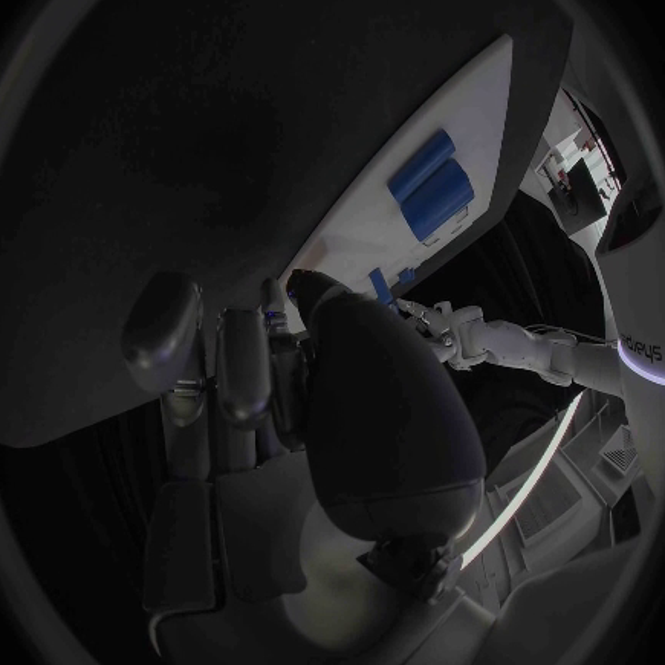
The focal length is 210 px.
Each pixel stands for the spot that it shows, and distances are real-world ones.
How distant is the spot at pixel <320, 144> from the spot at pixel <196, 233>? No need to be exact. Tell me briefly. Best guess: 3 in.
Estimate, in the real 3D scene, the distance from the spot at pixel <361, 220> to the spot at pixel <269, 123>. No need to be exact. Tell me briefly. I'd say 4 in.
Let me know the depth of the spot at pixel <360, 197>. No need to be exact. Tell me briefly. About 5 in from the camera.
